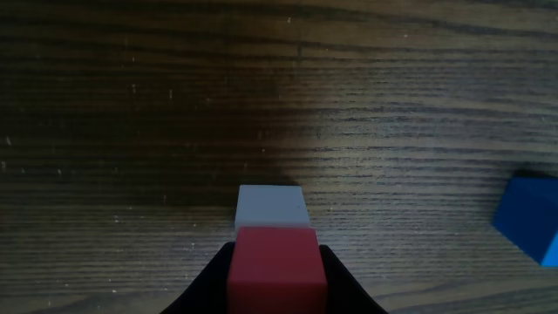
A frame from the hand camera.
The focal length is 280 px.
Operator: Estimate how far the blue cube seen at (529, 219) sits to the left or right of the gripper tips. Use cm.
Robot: right: 10.3 cm
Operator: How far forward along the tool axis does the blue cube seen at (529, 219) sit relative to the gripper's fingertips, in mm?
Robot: 22 mm
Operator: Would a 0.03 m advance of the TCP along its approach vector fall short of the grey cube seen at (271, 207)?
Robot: no
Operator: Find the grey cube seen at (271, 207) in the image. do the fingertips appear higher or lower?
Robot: lower
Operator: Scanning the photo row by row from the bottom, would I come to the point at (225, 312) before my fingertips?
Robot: yes
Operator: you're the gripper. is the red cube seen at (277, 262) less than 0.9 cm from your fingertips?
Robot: no
